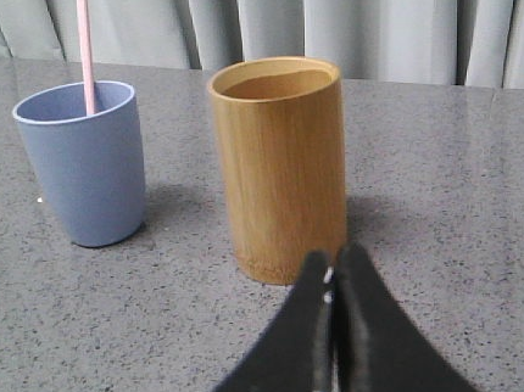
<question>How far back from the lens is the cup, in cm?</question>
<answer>Around 39.2 centimetres</answer>
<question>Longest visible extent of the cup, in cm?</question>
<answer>Around 12.0 centimetres</answer>
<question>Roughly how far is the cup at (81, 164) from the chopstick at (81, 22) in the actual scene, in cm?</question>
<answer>Around 11.4 centimetres</answer>
